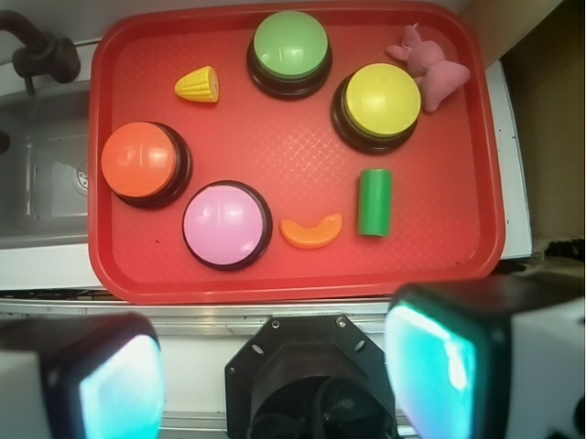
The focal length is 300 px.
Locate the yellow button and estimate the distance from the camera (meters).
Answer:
(381, 101), 0.267 meters

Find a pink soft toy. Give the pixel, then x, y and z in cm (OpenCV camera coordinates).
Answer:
(430, 69), at (14.7, -15.0, 28.1)

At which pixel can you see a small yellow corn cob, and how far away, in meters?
(199, 84), 0.288 meters

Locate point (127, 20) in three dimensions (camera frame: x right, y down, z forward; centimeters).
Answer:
(-15.9, -21.5, 29.9)

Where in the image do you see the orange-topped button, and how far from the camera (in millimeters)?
(139, 160), 267 millimeters

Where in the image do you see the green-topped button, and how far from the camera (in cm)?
(289,46), 27.4 cm

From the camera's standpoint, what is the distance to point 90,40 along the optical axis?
0.32 m

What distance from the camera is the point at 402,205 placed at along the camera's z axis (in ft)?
0.97

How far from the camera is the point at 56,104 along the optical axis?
1.037 feet

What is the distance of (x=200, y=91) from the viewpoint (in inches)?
11.43

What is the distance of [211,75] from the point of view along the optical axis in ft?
0.95

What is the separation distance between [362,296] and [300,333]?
6.8 cm

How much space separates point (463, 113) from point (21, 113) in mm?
486

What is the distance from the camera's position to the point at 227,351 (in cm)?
29.4

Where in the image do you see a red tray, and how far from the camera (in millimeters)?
(476, 183), 297 millimeters

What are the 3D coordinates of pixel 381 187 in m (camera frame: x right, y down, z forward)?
(0.094, -0.033, 0.275)

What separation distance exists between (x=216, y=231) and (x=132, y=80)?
19.1cm

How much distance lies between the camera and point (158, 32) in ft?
1.01

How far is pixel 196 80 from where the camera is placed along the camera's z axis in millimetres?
287

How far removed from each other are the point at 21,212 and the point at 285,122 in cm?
30.0
